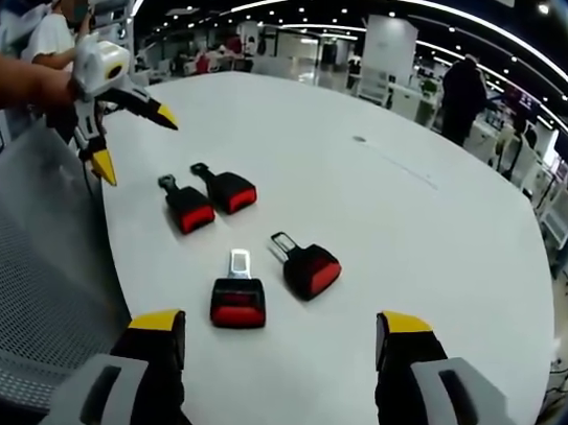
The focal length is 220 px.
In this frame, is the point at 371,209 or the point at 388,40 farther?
the point at 388,40

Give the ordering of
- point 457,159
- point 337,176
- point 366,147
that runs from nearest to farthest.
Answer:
1. point 337,176
2. point 366,147
3. point 457,159

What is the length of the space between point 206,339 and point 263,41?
6.339m

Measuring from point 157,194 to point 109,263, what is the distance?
144 millimetres

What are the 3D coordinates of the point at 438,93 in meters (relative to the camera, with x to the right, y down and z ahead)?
(2.110, -1.565, 2.117)

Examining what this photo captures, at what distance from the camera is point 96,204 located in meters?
0.296

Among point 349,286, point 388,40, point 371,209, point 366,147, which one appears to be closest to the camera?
point 349,286

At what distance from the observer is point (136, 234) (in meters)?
0.257

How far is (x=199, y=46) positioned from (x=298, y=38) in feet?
8.804

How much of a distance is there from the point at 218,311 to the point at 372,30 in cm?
575.3

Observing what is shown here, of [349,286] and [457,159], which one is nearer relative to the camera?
[349,286]

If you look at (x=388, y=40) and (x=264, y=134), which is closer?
(x=264, y=134)

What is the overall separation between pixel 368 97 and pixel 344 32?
3197 mm

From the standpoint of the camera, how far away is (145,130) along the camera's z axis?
543mm

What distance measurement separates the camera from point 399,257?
0.270m

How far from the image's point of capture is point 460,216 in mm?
351

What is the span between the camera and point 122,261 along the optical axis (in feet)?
0.728

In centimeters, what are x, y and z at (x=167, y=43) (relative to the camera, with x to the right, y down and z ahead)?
(-296.1, -443.1, 392.6)

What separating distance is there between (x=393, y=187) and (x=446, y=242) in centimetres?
15.3

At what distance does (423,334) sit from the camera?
0.242 ft

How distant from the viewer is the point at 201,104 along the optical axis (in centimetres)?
74.2

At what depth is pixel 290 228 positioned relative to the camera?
0.296 meters

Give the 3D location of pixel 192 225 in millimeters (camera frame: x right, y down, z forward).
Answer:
(-116, 17, 267)
